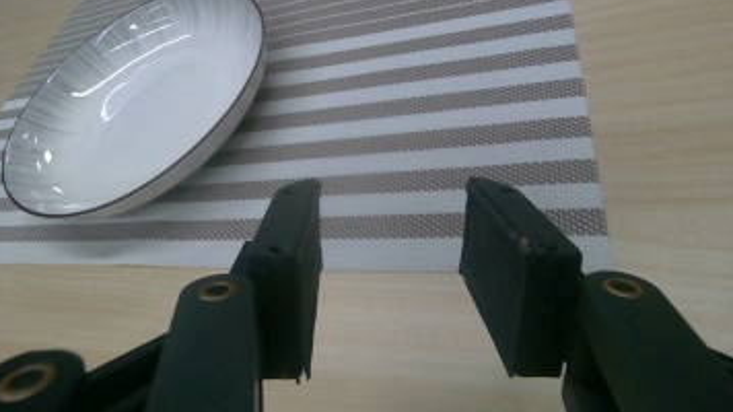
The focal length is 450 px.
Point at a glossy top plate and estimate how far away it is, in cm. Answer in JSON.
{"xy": [134, 112], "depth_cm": 31.4}
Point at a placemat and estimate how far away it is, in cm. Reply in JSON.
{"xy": [423, 93], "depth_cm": 23.5}
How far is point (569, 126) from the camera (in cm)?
19.6
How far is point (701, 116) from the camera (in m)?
0.18
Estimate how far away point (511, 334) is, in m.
0.08
